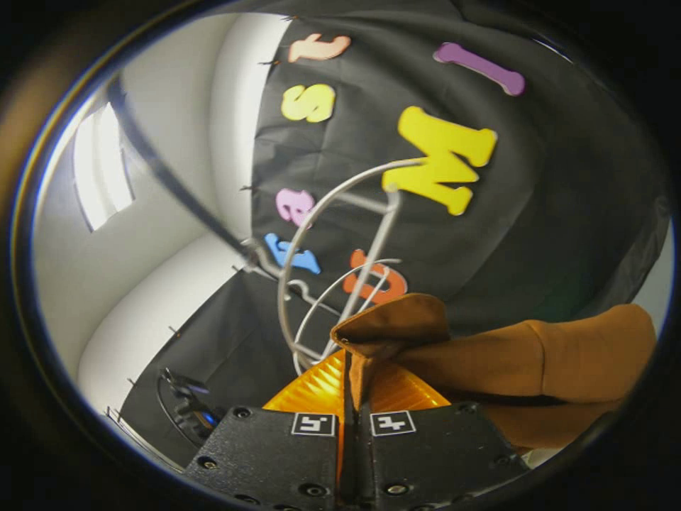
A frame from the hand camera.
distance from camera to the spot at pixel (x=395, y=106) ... 23 inches
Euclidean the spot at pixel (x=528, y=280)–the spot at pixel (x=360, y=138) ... 36 inches
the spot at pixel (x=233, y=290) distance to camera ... 56 inches
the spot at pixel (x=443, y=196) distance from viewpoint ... 28 inches
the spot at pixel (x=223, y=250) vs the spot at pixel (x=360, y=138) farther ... the spot at pixel (x=223, y=250)
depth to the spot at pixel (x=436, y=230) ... 32 inches
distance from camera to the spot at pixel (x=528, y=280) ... 27 inches
